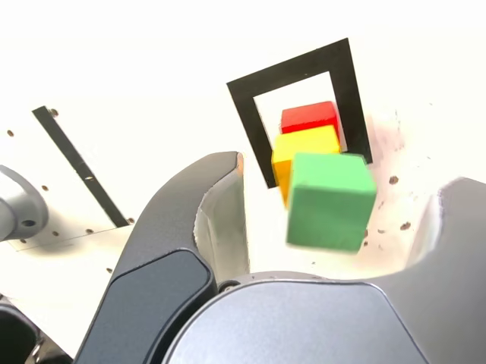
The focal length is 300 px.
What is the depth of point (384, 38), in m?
0.21
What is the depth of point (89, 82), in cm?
26.0
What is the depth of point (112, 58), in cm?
24.6
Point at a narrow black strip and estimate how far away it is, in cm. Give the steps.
Position in the image: (42, 115)
Edge pixels: (38, 109), (124, 225)
Size in pixels = √((124 - 38)² + (225 - 109)²) = 144 px
True size ≈ 14.8 cm
Depth = focal length · true size / size in pixels = 300 · 14.8 / 144 = 30.8 cm
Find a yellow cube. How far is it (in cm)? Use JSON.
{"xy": [321, 140], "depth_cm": 19.2}
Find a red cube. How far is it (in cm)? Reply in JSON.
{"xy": [321, 114], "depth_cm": 21.7}
